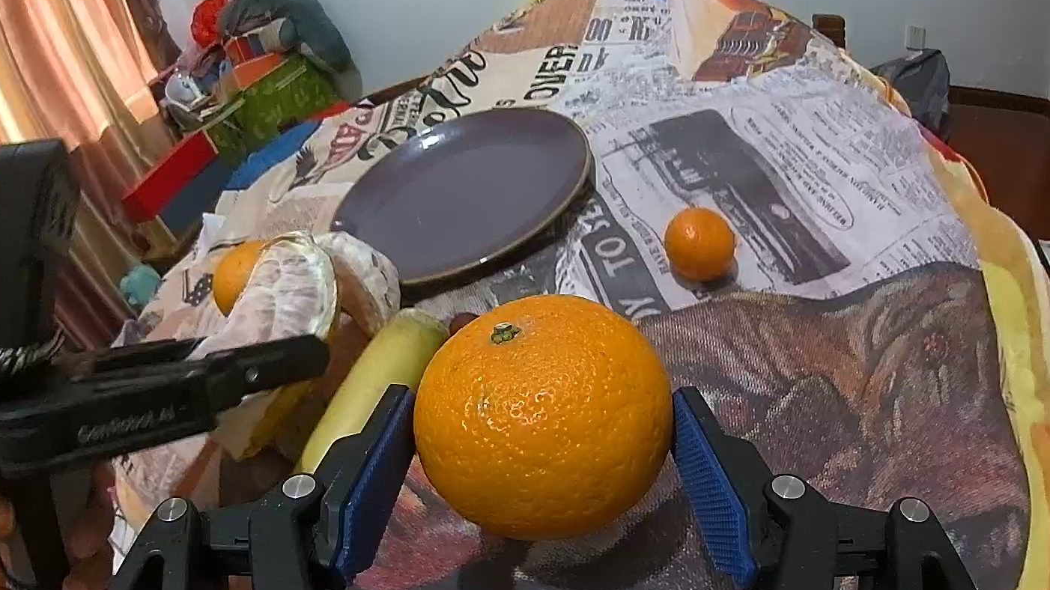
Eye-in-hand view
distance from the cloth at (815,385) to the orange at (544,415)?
135 mm
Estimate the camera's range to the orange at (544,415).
91 mm
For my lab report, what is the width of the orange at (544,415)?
60 mm
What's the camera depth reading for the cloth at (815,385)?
163 mm
